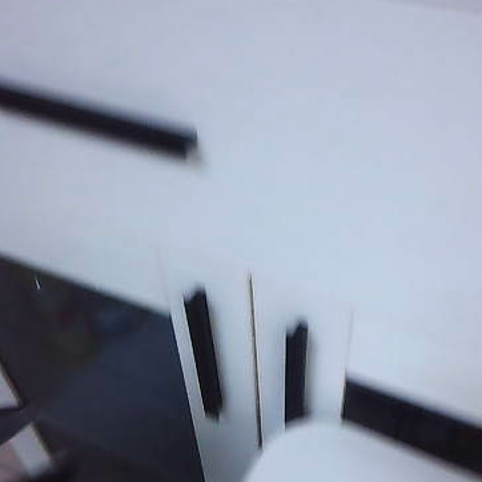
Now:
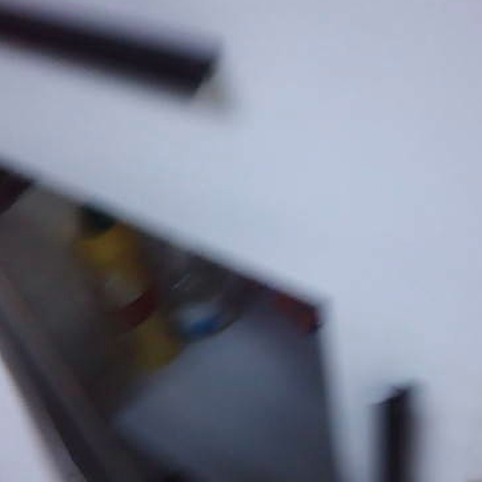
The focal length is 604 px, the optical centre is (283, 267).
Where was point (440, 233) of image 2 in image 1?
[319, 228]
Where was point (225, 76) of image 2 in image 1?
[201, 150]
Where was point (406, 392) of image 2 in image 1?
[304, 325]
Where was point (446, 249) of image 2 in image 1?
[323, 236]
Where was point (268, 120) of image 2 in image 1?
[222, 170]
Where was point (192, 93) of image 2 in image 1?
[181, 157]
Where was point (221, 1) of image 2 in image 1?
[198, 110]
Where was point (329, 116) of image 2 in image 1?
[259, 169]
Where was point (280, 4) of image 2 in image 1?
[233, 115]
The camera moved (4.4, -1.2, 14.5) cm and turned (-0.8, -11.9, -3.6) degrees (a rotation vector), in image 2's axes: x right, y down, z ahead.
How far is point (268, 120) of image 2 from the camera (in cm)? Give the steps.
Same point in image 1: (222, 170)
Lens distortion: small
Without the rotation = (222, 170) rotated by (0.8, 11.9, 3.6) degrees = (354, 161)
Disparity in x = 354 - 268 = 86 px
Pixels from centre = 354 - 283 = 71 px
Depth = (focal length × move right - pixels from centre × move ahead) / disparity = (604 × 4.4 - 71 × 14.5) / 86 = (2657.6 - 1029.5) / 86 = 1628.1 / 86 = 18.9 cm
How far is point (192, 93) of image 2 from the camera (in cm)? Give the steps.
Same point in image 1: (181, 157)
Lens distortion: small
Without the rotation = (181, 157) rotated by (0.8, 11.9, 3.6) degrees = (315, 147)
Disparity in x = 315 - 192 = 123 px
Pixels from centre = 315 - 283 = 32 px
Depth = (focal length × move right - pixels from centre × move ahead) / disparity = (604 × 4.4 - 32 × 14.5) / 123 = (2657.6 - 464) / 123 = 2193.6 / 123 = 17.8 cm
